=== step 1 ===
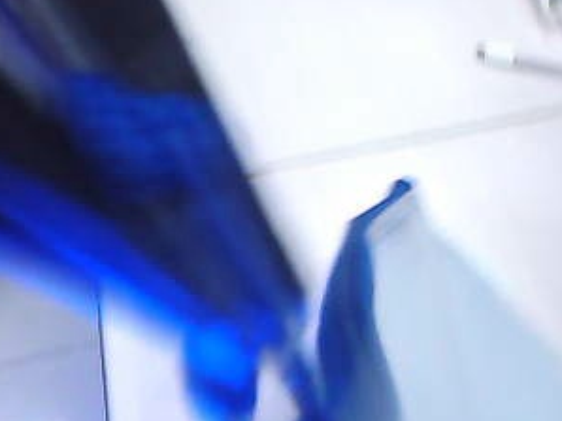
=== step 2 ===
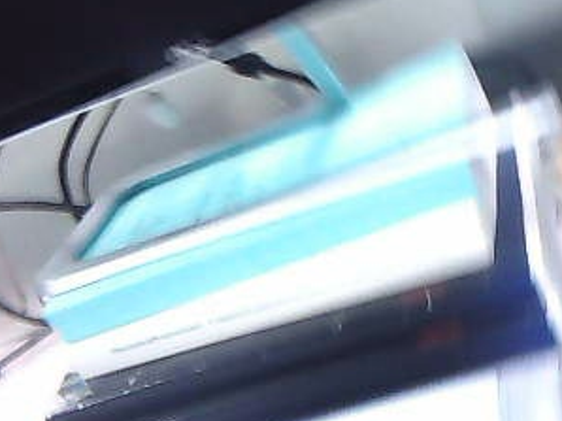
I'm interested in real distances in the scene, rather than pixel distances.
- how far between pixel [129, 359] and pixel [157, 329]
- About 2.6 cm.
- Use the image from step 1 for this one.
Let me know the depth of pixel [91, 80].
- About 7.0 cm.
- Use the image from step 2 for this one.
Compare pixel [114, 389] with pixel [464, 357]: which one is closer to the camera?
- Pixel [464, 357].
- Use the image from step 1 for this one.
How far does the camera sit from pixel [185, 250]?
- About 7.0 cm.
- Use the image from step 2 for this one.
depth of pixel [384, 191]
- About 43.1 cm.
